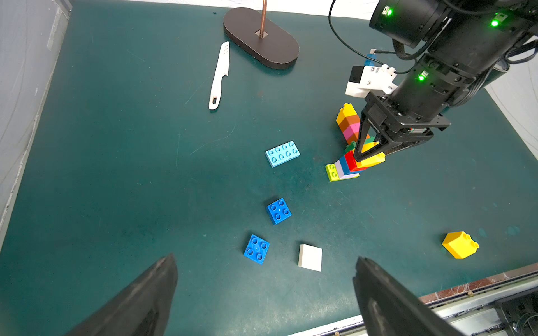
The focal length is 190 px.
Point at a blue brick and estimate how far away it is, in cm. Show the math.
Position in the image: (258, 246)
Opposite edges: (247, 245), (266, 253)
Size in pixels = √((266 − 247)² + (253 − 245)²) = 21 px
True size ≈ 3.2 cm
Distance = focal length × true size / size in pixels = 190 × 3.2 / 21 = 29.0 cm
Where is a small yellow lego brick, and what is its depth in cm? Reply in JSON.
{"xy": [458, 243], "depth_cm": 33.8}
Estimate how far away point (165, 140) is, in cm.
35.5
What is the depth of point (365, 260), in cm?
9.1
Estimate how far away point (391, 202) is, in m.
0.377
